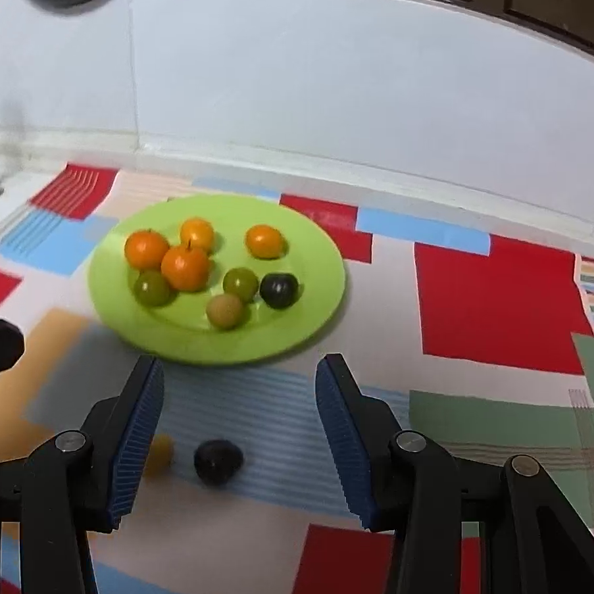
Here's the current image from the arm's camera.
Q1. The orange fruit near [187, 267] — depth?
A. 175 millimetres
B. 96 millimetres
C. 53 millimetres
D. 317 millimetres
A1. D.

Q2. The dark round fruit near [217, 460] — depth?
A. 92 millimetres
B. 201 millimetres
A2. B.

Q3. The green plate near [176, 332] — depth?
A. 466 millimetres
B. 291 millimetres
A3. B.

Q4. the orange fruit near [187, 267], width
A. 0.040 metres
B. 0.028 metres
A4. A.

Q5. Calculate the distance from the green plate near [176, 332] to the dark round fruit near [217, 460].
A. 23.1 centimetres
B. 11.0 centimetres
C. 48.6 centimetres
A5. B.

